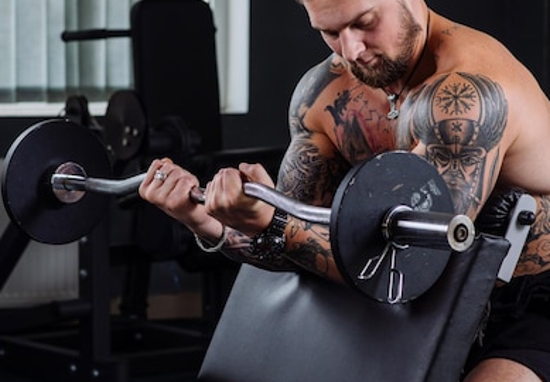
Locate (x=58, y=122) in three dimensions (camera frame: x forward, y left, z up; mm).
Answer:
(2186, 331, 105)

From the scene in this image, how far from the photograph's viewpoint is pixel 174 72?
433 cm

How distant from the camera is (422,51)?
2.27 metres

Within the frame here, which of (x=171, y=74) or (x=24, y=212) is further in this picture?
(x=171, y=74)

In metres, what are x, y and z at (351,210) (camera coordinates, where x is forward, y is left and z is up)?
(1.72, -0.09, -0.02)

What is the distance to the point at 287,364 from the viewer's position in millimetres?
2095

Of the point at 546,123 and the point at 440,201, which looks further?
the point at 546,123

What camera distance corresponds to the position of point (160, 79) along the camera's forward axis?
431 cm

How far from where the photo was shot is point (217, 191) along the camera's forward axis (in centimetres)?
192

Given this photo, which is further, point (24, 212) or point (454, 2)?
point (454, 2)

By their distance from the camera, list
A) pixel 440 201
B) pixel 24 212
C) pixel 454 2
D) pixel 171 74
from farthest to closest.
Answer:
pixel 454 2 > pixel 171 74 > pixel 24 212 > pixel 440 201

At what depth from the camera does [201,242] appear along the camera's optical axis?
2272 millimetres

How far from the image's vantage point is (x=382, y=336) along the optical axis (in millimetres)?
1991

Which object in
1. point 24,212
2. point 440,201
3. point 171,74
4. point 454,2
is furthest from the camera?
point 454,2

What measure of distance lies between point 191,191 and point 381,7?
41 centimetres

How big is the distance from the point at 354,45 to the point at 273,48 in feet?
10.3

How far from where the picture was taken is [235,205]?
1929 mm

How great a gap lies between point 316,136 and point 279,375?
51 centimetres

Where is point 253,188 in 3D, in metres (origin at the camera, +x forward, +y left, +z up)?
(1.85, 0.03, 0.00)

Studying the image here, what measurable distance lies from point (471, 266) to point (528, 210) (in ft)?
0.49

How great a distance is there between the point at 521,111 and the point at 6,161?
0.78m

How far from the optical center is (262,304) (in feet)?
7.23

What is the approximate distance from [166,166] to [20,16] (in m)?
3.06
